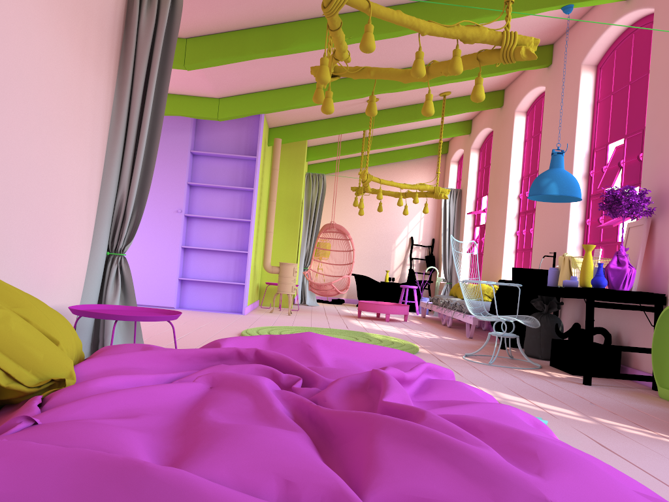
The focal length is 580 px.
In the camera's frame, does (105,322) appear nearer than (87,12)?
No

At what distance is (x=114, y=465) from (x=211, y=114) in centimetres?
724

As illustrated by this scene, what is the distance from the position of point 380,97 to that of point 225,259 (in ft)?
11.5

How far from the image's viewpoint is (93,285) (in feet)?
12.4

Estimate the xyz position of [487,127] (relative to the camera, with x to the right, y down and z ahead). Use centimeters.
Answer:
(286, -244, 1082)

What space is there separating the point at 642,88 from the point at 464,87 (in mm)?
3675

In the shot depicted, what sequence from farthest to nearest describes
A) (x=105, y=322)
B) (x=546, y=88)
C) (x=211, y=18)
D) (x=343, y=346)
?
(x=546, y=88) > (x=211, y=18) > (x=105, y=322) > (x=343, y=346)

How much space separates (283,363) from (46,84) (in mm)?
2082

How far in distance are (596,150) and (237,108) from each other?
456 cm

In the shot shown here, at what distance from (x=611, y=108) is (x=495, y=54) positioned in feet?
11.1

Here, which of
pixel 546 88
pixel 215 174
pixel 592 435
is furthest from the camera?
pixel 215 174

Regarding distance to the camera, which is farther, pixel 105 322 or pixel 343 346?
pixel 105 322

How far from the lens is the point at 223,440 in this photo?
3.85ft

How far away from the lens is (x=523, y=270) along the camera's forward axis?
253 inches

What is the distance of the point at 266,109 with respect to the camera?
25.5ft

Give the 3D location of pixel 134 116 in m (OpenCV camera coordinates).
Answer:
(-1.36, -0.97, 3.95)

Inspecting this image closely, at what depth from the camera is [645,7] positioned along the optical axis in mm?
5680

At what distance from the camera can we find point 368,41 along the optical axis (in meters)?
3.56

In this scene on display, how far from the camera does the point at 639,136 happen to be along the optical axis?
19.6ft

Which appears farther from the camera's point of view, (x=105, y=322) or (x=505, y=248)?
(x=505, y=248)

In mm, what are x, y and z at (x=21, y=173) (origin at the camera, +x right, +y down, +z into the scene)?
(-1532, -412, 2839)

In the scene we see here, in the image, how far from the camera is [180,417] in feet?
4.91

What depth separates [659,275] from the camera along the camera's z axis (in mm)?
5067
